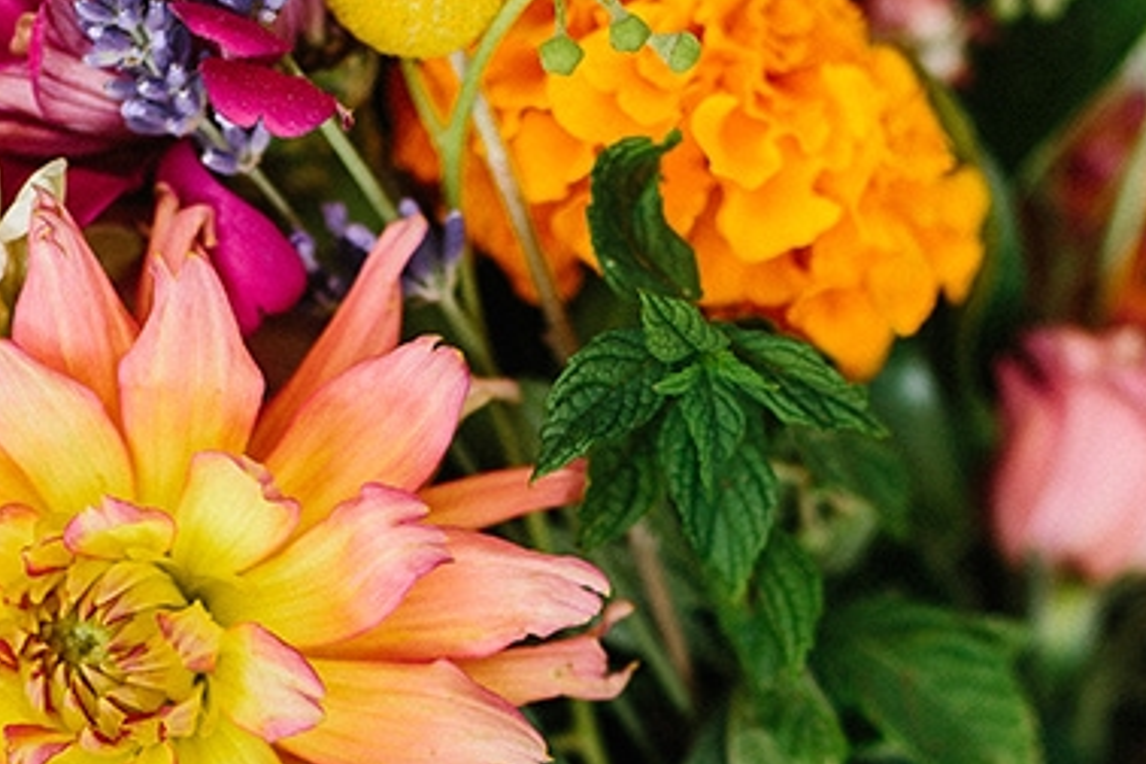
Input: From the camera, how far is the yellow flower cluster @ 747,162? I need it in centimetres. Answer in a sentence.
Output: The yellow flower cluster @ 747,162 sits about 46.6 cm away.
